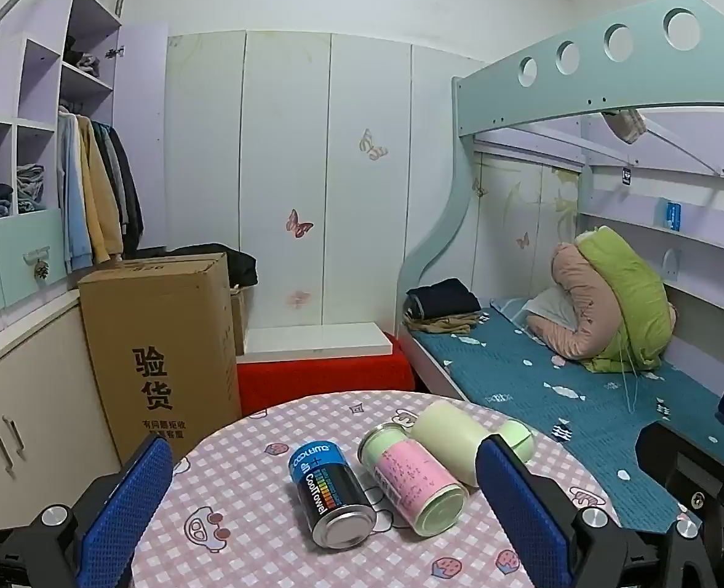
**Question:** Quick one: the bed at (568,387) or the dark can at (329,494), which is farther out from the camera?
Options: the bed | the dark can
**Answer:** the bed

**Question:** Quick one: the pink-labelled jar at (411,482) or the pale green cup at (451,439), which is farther out from the camera?
Options: the pink-labelled jar | the pale green cup
**Answer:** the pale green cup

**Question:** Quick one: the spot at (185,384) or the spot at (370,108), which is farther out from the camera?
Options: the spot at (185,384) | the spot at (370,108)
**Answer:** the spot at (370,108)

